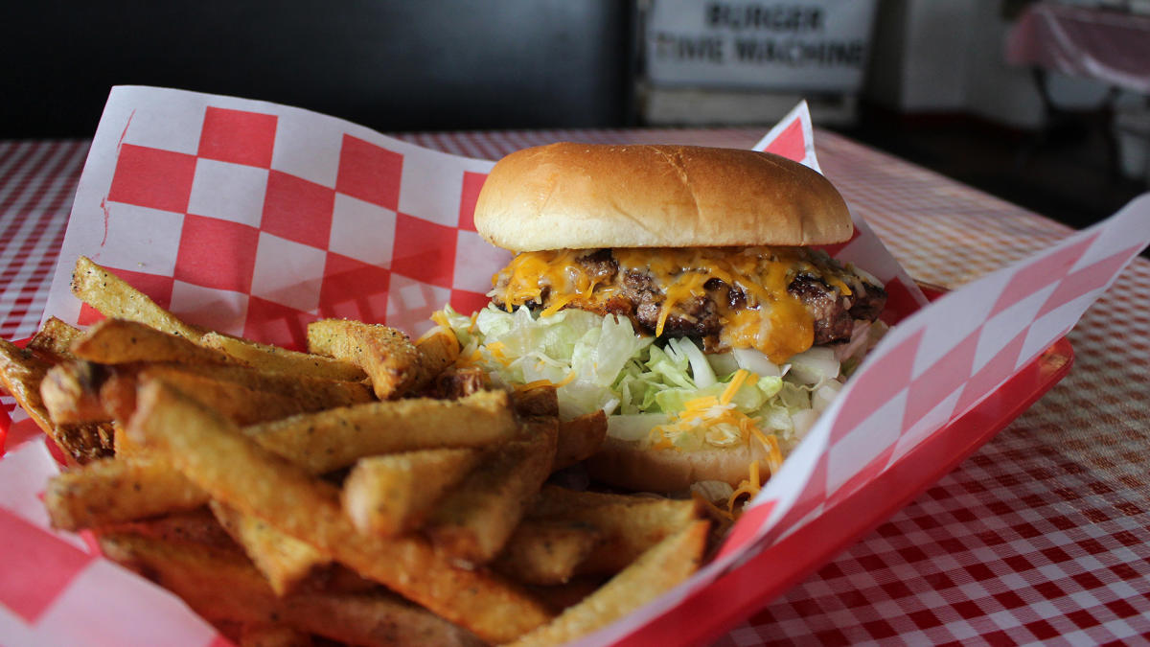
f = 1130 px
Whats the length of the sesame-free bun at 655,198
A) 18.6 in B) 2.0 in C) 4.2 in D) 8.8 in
C)
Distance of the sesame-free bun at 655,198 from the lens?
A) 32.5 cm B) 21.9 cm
A)
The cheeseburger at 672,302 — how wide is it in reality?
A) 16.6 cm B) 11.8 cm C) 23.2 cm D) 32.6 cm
B)
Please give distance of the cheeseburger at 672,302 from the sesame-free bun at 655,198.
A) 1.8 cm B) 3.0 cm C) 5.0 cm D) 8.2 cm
B)
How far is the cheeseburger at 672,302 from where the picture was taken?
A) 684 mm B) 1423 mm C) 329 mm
C)
